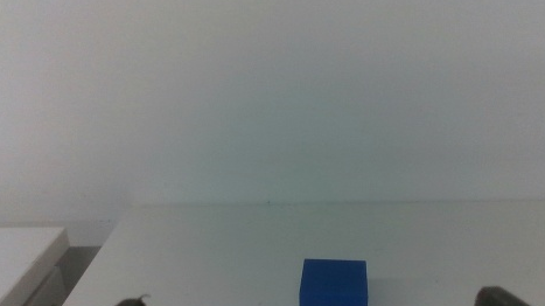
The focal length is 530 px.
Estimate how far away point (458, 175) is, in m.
0.631
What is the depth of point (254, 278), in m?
0.499
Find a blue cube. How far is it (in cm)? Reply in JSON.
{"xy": [334, 278], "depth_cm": 40.0}
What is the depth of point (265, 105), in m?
0.598
